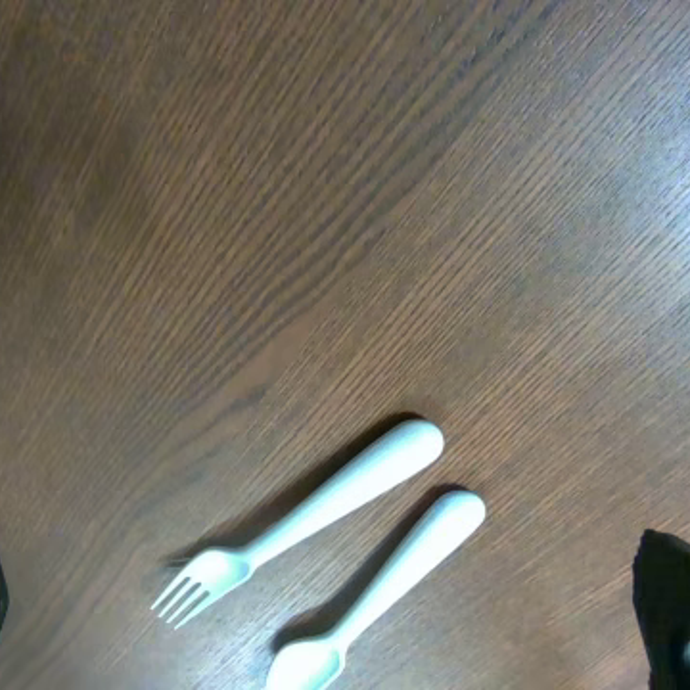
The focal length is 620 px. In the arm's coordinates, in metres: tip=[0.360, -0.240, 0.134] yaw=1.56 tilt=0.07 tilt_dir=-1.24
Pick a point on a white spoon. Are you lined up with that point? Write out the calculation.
White spoon: at (434, 545)
Where the gripper would land: (330, 268)
Offset right in the picture ~ 0.047 m
Offset up in the picture ~ -0.122 m
Picture right, in the arm's axes = (cos(yaw), sin(yaw)) = (cos(1.56), sin(1.56)) = (0.011, 1.000)
Picture up, in the arm's axes = (-sin(yaw), cos(yaw)) = (-1.000, 0.011)
Move = offset right * picture right + offset up * picture up = 0.047 * (0.011, 1.000) + (-0.122) * (-1.000, 0.011) = (0.123, 0.046) m
Target = tip + move = (0.360, -0.240) + (0.123, 0.046) = (0.483, -0.194) m
Length of the move = sqrt(0.123**2 + 0.046**2) = 0.131 m
Lined up (within 0.02 m)? 0.131 >= 0.02, so no
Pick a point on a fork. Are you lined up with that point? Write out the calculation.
Fork: at (405, 451)
Where the gripper would land: (330, 268)
Offset right in the picture ~ 0.032 m
Offset up in the picture ~ -0.073 m
Picture right, in the arm's axes = (cos(yaw), sin(yaw)) = (cos(1.56), sin(1.56)) = (0.011, 1.000)
Picture up, in the arm's axes = (-sin(yaw), cos(yaw)) = (-1.000, 0.011)
Move = offset right * picture right + offset up * picture up = 0.032 * (0.011, 1.000) + (-0.073) * (-1.000, 0.011) = (0.073, 0.031) m
Target = tip + move = (0.360, -0.240) + (0.073, 0.031) = (0.433, -0.209) m
Length of the move = sqrt(0.073**2 + 0.031**2) = 0.079 m
Lined up (within 0.02 m)? 0.079 >= 0.02, so no
